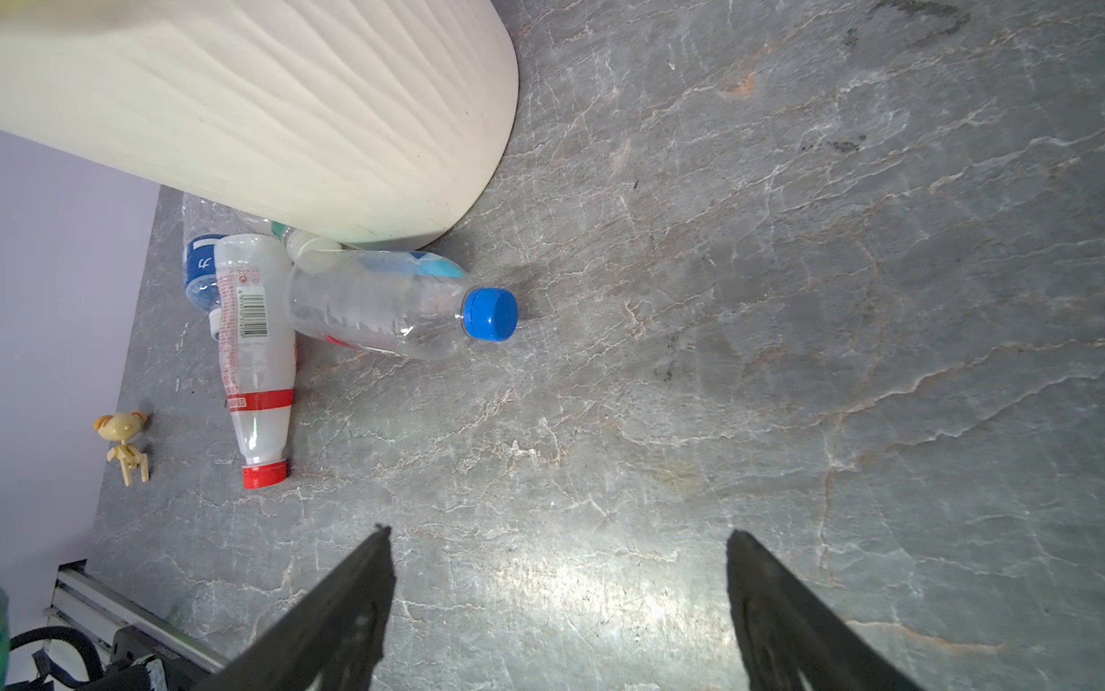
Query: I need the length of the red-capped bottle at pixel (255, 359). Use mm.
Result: ~205 mm.
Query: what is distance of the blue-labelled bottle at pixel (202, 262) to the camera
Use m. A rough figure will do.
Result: ~0.36 m.
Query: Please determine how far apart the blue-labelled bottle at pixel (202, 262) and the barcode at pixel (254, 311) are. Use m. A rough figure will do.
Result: ~0.09 m.
